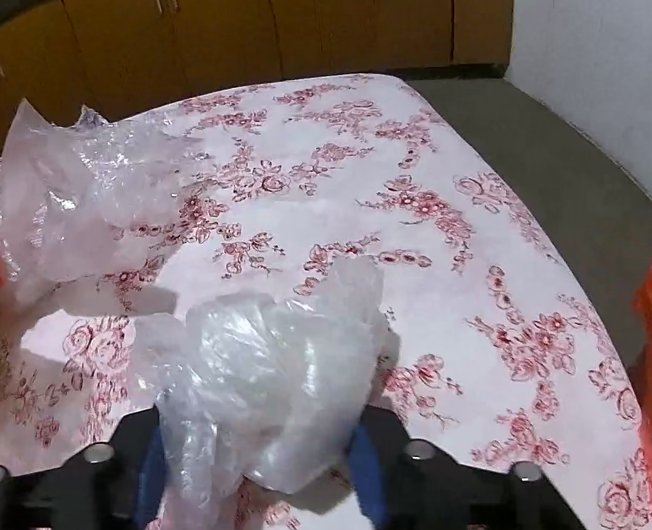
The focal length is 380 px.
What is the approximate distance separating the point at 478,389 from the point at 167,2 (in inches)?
58.64

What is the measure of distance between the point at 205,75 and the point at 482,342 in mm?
1496

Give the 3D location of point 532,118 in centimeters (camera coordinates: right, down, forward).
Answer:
(90.6, -62.1, 135.7)

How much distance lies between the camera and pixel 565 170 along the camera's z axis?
3.619ft

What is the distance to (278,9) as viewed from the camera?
1.198 m

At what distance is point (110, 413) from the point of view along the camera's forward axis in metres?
0.123

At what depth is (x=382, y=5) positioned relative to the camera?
4.177 ft

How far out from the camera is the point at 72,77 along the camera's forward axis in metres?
1.100

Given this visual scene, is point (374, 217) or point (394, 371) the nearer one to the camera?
point (394, 371)

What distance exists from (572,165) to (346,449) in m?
1.429

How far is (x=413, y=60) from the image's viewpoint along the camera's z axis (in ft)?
4.897

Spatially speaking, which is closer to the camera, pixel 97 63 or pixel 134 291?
pixel 134 291

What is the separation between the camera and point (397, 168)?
222 millimetres

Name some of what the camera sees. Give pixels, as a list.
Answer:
- clear bag (272, 377)

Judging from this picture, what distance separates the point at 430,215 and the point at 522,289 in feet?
0.204

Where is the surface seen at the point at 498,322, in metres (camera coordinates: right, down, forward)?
(0.073, 0.023, 0.147)

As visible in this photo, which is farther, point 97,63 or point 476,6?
point 476,6

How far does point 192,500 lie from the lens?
0.081 m
